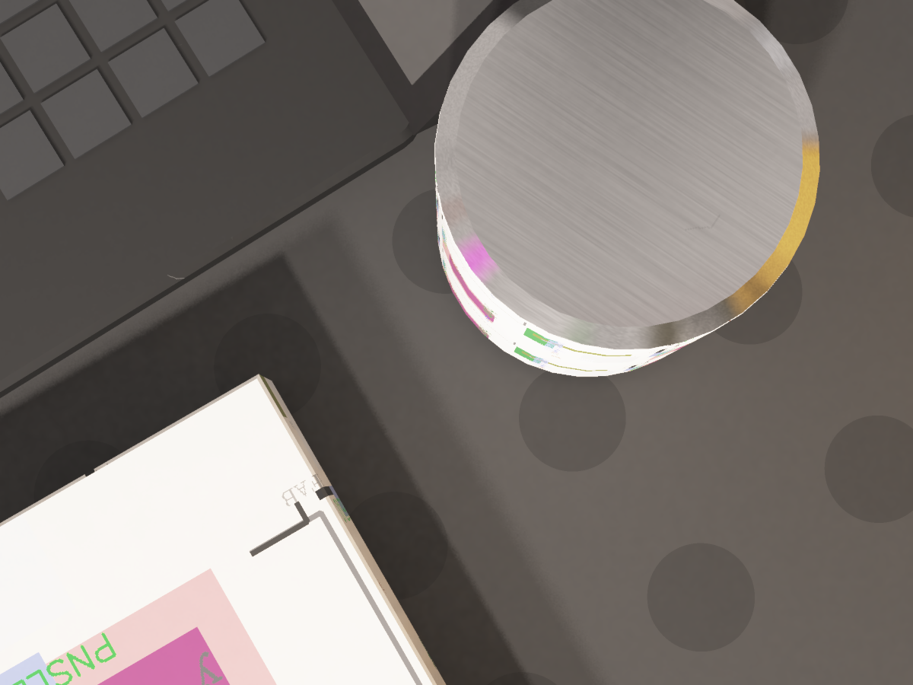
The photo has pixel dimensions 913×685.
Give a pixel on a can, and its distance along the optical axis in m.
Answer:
(620, 177), 0.356 m

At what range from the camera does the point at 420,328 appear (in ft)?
1.524

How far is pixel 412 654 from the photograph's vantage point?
42.5cm

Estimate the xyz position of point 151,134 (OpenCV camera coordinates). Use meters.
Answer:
(-0.074, -0.050, 0.455)

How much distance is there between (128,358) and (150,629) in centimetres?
7.3

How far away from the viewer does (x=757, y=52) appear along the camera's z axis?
1.175ft

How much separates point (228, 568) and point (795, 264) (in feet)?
0.519

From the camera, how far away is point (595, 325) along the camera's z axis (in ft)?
1.164

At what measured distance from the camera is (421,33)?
43.7 centimetres

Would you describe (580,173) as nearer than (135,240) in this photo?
Yes

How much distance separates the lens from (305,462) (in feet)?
1.405

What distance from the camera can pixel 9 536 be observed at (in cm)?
42.7

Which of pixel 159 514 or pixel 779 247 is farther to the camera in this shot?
pixel 159 514

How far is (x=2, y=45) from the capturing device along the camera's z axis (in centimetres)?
45.7

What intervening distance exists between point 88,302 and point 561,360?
4.71 inches

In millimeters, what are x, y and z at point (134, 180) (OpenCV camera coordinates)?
(-78, -39, 455)

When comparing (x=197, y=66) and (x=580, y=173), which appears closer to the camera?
(x=580, y=173)

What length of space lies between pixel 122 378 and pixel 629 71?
6.60 inches
